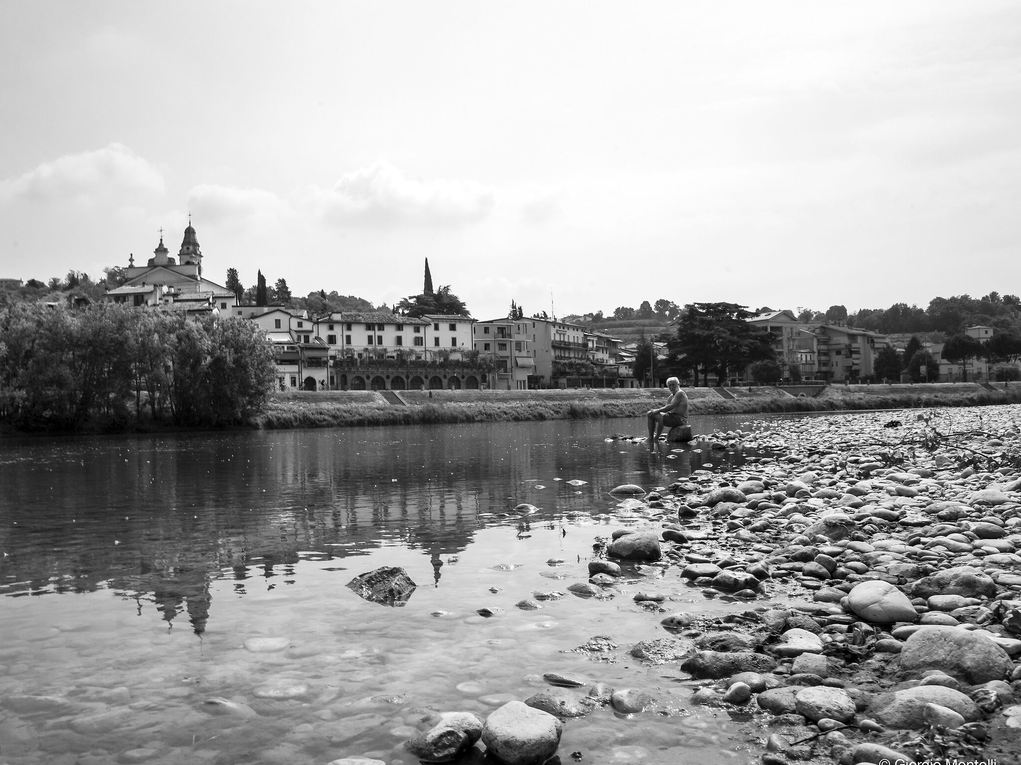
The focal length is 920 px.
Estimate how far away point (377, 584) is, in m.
2.390
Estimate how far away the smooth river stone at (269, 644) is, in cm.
194.0
